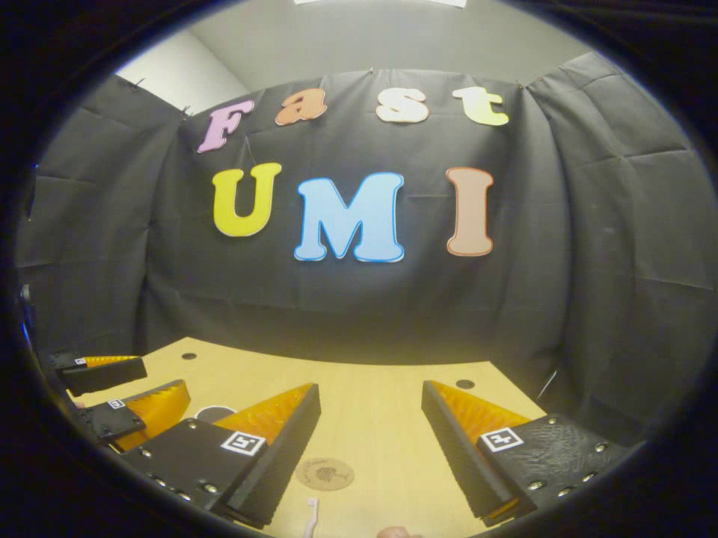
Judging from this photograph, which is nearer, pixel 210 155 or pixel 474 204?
pixel 474 204

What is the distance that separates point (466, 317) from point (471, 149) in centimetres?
61.1

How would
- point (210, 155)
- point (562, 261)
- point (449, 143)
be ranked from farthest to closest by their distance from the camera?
point (210, 155), point (449, 143), point (562, 261)

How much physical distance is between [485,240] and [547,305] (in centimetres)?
32.1

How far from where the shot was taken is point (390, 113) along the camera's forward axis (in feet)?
2.286

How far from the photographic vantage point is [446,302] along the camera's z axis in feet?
2.167

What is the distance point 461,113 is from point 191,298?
4.333ft

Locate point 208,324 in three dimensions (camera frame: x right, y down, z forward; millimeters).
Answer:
(-632, 256, 833)

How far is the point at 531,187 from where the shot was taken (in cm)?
57.7

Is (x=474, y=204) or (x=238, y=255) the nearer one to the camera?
(x=474, y=204)

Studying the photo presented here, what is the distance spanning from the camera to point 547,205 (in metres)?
0.561

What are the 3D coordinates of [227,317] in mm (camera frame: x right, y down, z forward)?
(-526, 216, 837)

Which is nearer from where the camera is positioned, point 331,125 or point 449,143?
point 449,143

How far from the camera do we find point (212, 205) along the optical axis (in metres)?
0.818

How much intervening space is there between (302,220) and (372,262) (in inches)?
11.25

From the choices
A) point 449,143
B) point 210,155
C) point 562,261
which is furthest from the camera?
point 210,155

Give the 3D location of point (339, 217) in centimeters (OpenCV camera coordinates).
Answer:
(-6.0, -18.2, 72.3)

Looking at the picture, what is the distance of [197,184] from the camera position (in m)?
0.823

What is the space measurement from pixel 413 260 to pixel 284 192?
1.684 feet

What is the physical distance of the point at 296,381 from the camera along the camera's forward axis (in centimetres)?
56.0

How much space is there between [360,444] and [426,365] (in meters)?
0.425

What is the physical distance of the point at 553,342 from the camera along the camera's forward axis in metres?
0.561

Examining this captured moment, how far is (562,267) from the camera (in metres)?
0.553
